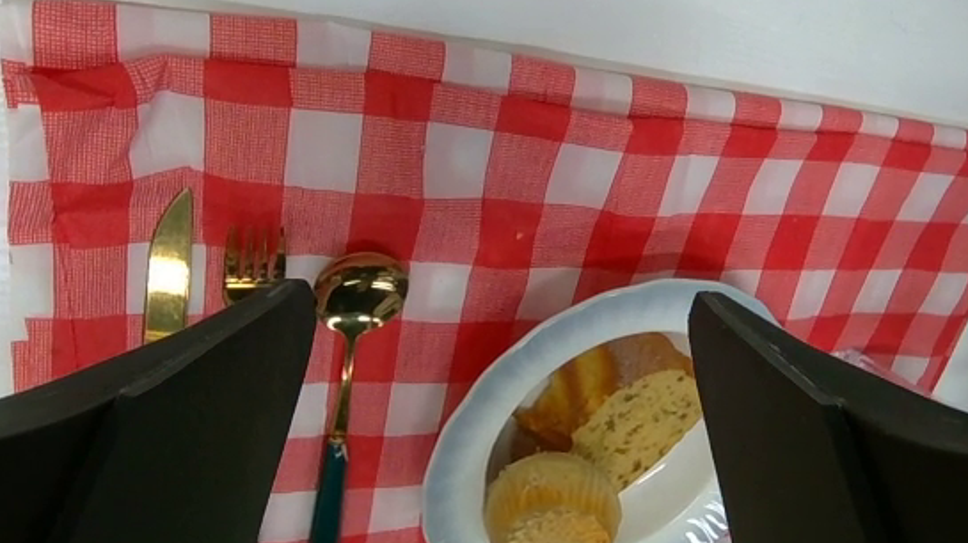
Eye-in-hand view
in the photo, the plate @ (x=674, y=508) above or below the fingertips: below
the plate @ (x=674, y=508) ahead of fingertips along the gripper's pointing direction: 0.045 meters
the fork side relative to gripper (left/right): left
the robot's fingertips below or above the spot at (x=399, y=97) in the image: below
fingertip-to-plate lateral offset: 0.091 meters right
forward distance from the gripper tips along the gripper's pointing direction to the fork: 0.076 meters
